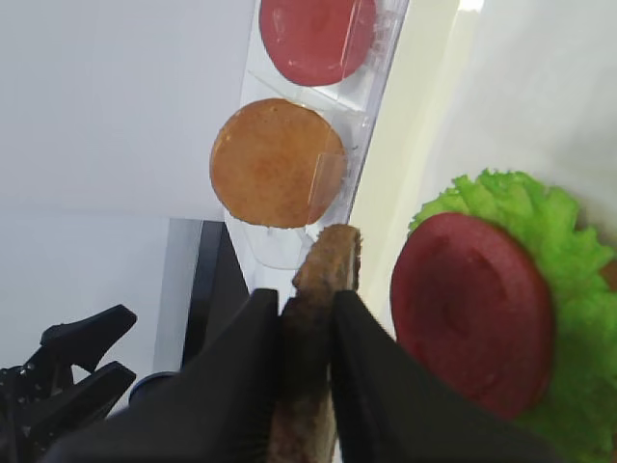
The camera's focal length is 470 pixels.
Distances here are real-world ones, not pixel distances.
Question: The point at (66, 406) from the point at (116, 68), distance?
Answer: 50.7 cm

Question: Check: the point at (233, 190) nearer than 60 cm to camera?
Answer: yes

Question: What's the camera depth reading for the point at (5, 330)?
Answer: 118.9 cm

Question: At what distance from the camera does the point at (66, 406) appear?
Answer: 34.6 cm

Question: The point at (300, 83) or the point at (599, 296), which one's closer?
Answer: the point at (599, 296)

